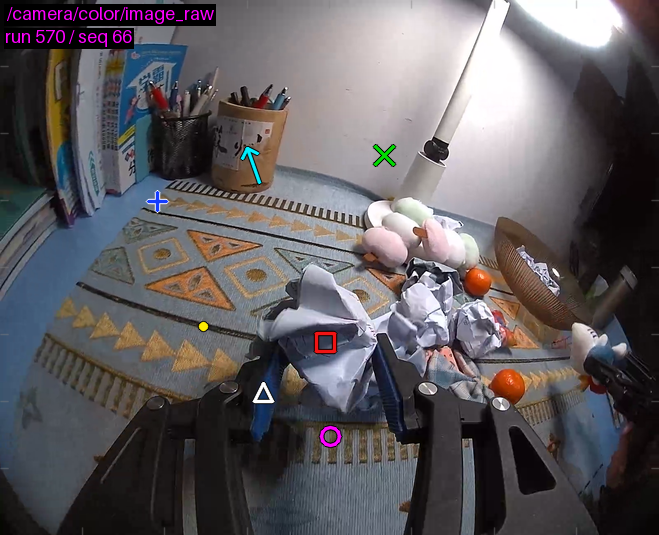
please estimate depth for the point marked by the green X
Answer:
Approximately 373mm
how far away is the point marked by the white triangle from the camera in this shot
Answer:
Approximately 76mm
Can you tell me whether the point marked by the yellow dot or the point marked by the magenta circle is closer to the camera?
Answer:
The point marked by the magenta circle
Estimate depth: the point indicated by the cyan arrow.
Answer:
Approximately 279mm
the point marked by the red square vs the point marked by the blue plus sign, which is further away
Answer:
The point marked by the blue plus sign
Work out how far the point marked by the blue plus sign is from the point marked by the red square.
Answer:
Approximately 300mm
